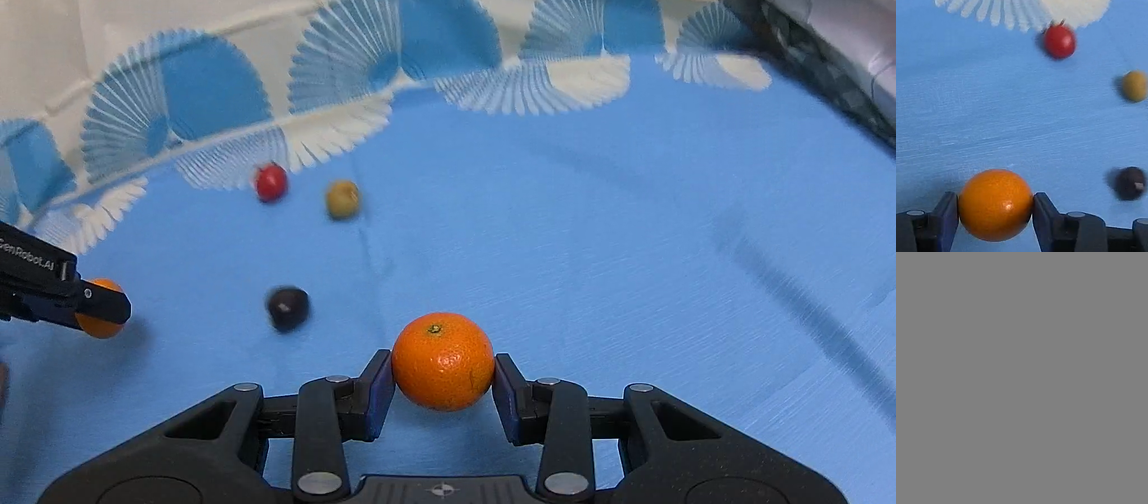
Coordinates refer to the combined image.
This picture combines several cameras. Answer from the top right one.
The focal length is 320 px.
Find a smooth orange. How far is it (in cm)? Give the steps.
Location: (995, 205)
Edge pixels: (995, 169), (995, 241)
Span in the image = 241 - 169 = 72 px
Physical span ≈ 3.2 cm
Distance from the camera = focal length · physical span / span in the image = 320 · 3.2 / 72 = 14.2 cm
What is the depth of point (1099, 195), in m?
0.228
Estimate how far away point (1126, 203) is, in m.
0.228
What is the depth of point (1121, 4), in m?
0.364
